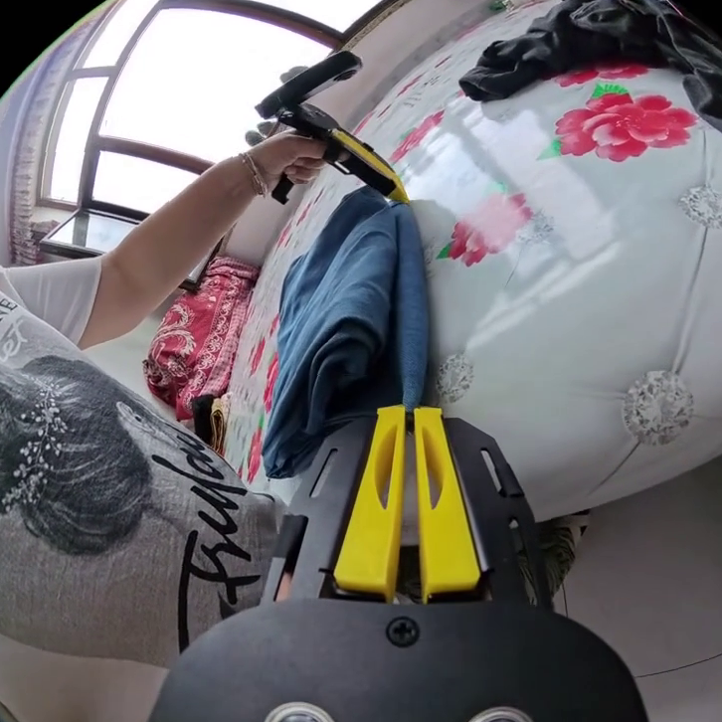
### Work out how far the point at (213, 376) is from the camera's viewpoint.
1.62 m or so.

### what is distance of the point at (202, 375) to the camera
About 1.60 m from the camera.

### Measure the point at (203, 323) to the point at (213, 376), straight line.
Close to 0.40 m.

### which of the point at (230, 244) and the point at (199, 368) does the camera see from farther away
The point at (230, 244) is deeper.

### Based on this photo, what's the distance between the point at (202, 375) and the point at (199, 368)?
Looks like 0.05 m.

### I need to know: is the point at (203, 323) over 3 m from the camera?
Nope

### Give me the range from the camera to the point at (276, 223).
Maybe 1.97 m.

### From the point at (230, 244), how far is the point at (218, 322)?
Estimated: 0.69 m.

